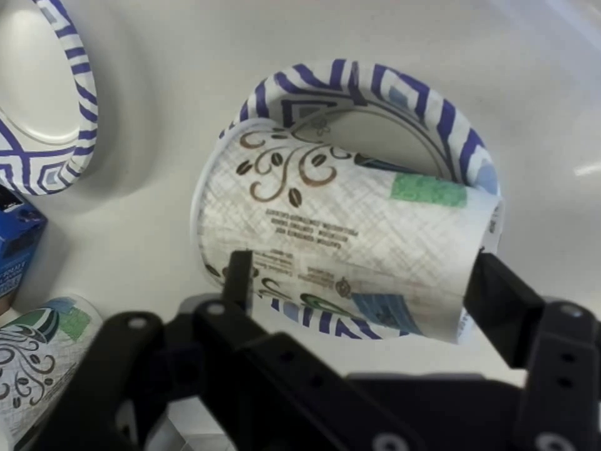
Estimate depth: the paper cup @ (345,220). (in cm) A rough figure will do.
17
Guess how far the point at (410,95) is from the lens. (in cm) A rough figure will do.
19
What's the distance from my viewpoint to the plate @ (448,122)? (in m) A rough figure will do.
0.19
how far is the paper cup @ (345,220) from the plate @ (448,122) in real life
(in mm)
65
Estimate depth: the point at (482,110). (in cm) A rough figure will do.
22
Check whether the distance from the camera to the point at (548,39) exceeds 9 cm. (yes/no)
Yes.
